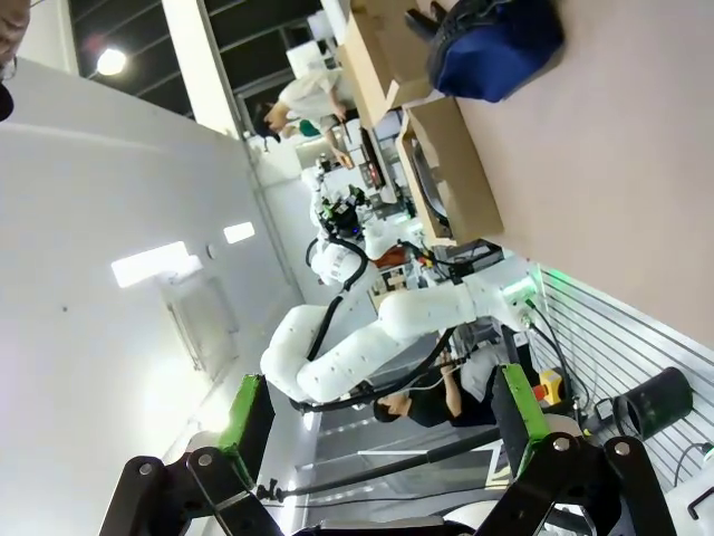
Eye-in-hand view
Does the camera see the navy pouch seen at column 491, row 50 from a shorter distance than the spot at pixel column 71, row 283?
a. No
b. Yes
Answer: b
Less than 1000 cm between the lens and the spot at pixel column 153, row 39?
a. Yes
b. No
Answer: a
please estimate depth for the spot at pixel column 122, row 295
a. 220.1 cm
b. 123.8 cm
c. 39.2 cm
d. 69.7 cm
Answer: a
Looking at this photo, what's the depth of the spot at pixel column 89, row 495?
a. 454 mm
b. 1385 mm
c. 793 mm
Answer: b
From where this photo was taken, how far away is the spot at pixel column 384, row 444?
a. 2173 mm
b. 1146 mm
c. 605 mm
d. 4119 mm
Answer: d
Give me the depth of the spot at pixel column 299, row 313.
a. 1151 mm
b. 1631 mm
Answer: a
